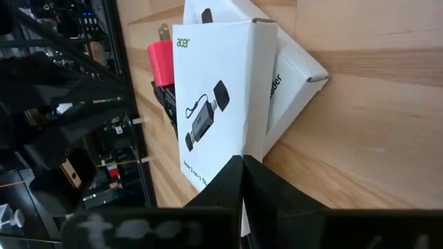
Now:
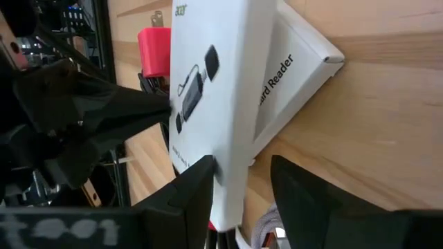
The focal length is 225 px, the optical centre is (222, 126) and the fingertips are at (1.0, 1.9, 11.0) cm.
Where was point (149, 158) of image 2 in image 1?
[168, 157]
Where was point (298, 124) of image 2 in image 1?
[297, 131]
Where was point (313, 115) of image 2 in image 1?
[308, 123]
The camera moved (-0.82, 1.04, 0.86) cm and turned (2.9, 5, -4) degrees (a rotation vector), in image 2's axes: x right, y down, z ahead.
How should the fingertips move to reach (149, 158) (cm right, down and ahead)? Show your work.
In image 1: (168, 157)
Lens distortion: small
Corrected for the turn = (168, 157) rotated by (-2.9, -5, 4) degrees = (144, 165)
Parallax in y = 165 - 158 = 7 px, too small to triangulate
Estimated depth ≈ 29.3 cm
Right of the camera = (x - centre x) · depth / focal length = (149 - 222) · 29.3 / 225 = -9.5 cm
Down from the camera = (y - centre y) · depth / focal length = (158 - 126) · 29.3 / 225 = 4.2 cm
From the fingertips = (right, down, depth) - fingertips = (-9.5, 4.2, 29.3) - (1.0, 1.9, 11.0) = (-10.5, 2.3, 18.3) cm
Would closing now pinch that exact spot? no
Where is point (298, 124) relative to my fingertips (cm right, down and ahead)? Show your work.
In image 1: (297, 131)
Lens distortion: small
Corrected for the turn = (297, 131) rotated by (-2.9, -5, 4) degrees = (275, 147)
Parallax in x = 275 - 298 = -23 px
Pixels from centre = 275 - 222 = 53 px
Depth = (focal length · move right - pixels from centre · move ahead) / parallax = (225 · (-0.82) - 53 · 0.86) / (-23) = (-184.5 - 45.58) / (-23) = -230.08 / (-23) = 10.0 cm
Right of the camera = (x - centre x) · depth / focal length = (298 - 222) · 10.0 / 225 = 3.4 cm
Down from the camera = (y - centre y) · depth / focal length = (124 - 126) · 10.0 / 225 = -0.1 cm
From the fingertips = (right, down, depth) - fingertips = (3.4, -0.1, 10.0) - (1.0, 1.9, 11.0) = (2.4, -2.0, -1.0) cm
Would closing now pinch that exact spot? no
